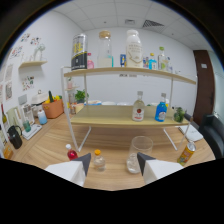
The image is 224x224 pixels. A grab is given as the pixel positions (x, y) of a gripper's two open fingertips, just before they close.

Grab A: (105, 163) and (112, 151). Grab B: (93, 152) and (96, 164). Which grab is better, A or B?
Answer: B

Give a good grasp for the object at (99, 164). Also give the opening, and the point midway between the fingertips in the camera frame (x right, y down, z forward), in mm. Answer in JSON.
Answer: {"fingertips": [[91, 159], [106, 157]], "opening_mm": 47, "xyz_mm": [-42, 145, 244]}

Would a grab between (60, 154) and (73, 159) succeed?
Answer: No

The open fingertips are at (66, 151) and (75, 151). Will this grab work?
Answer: Yes

